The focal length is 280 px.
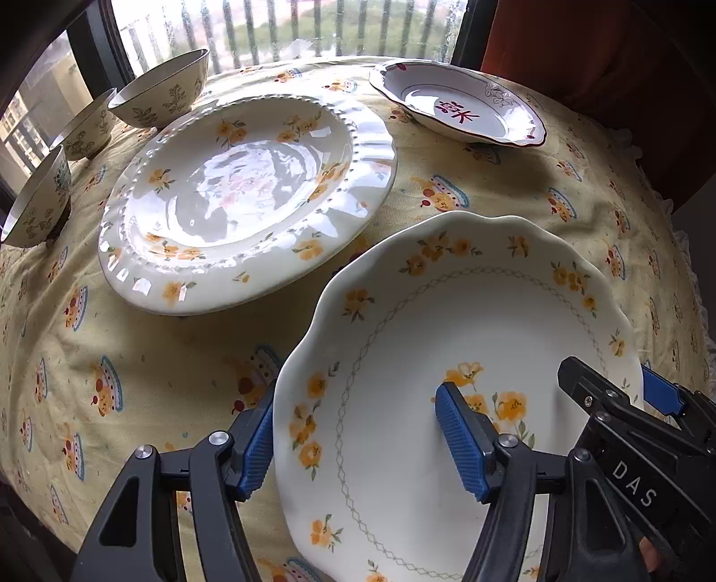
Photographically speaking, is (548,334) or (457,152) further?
(457,152)

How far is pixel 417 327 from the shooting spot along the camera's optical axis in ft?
0.416

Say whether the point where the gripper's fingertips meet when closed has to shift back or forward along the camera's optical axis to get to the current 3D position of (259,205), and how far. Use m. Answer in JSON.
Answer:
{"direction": "forward", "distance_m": 0.024}

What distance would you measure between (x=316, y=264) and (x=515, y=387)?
0.119 metres

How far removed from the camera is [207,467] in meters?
0.059

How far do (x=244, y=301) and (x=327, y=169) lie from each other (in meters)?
0.103

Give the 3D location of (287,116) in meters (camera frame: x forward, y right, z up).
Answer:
(0.170, -0.058, 0.154)

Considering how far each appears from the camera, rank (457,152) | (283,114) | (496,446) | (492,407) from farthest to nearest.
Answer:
(457,152), (283,114), (492,407), (496,446)

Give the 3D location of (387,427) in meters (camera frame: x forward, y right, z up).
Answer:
(0.113, 0.012, -0.050)

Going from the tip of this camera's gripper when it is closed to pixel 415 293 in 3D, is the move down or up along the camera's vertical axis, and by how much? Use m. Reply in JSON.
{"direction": "up", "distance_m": 0.044}

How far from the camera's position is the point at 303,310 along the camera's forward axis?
139mm

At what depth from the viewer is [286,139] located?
0.173 metres

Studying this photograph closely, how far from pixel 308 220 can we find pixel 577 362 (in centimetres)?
15.6

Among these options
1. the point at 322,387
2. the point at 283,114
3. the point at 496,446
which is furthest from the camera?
the point at 283,114

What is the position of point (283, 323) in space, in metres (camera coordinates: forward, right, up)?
(0.136, -0.039, -0.005)

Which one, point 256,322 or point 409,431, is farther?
point 256,322

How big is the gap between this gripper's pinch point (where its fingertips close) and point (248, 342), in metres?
0.060

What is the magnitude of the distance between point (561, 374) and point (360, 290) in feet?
0.396

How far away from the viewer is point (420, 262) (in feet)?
0.406

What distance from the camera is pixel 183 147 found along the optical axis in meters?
0.156

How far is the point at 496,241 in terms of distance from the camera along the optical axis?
0.129 metres

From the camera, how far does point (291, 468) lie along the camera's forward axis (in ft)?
0.277

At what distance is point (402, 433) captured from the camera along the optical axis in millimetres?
114

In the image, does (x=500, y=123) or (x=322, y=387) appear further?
(x=500, y=123)

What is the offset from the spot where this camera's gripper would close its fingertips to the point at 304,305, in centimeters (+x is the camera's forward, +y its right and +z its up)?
(0.9, -2.9, 3.9)

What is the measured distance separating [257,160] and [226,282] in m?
0.115

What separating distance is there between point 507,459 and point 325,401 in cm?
6.9
